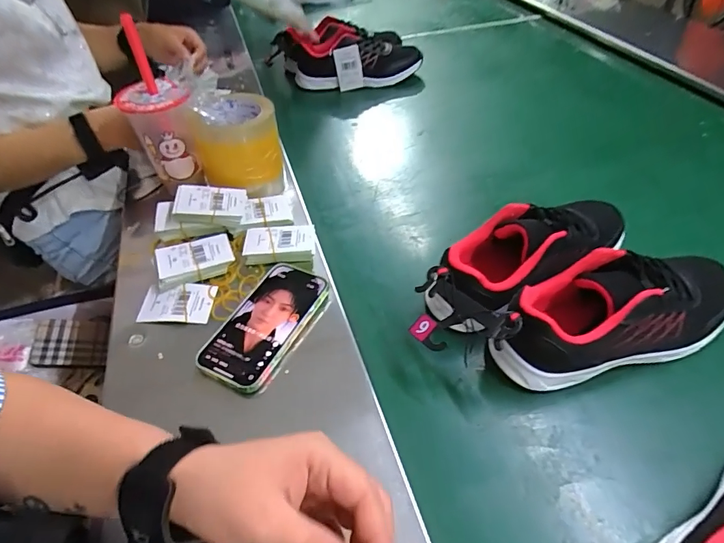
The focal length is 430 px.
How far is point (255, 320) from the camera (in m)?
0.438
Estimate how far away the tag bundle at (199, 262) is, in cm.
49.8
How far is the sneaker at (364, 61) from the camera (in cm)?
90.6
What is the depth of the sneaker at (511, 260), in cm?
47.2
